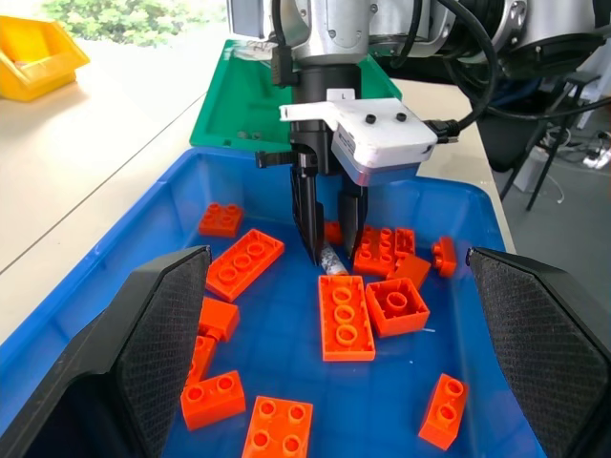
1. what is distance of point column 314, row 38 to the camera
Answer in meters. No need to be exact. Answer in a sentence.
Relative to the camera, point column 314, row 38 sits at a depth of 0.21 m.
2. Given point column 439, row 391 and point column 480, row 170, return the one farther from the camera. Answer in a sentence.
Looking at point column 439, row 391 and point column 480, row 170, the one further back is point column 480, row 170.
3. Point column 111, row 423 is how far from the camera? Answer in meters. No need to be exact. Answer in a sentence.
From where the picture was taken, point column 111, row 423 is about 0.06 m away.
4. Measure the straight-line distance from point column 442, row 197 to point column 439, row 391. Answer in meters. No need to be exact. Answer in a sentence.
The segment joining point column 442, row 197 and point column 439, row 391 has a length of 0.14 m.
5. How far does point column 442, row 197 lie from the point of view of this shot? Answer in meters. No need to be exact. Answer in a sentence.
From the viewpoint of this photo, point column 442, row 197 is 0.27 m away.
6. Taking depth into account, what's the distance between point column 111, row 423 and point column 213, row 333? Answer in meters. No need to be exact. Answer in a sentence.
The straight-line distance between point column 111, row 423 and point column 213, row 333 is 0.16 m.
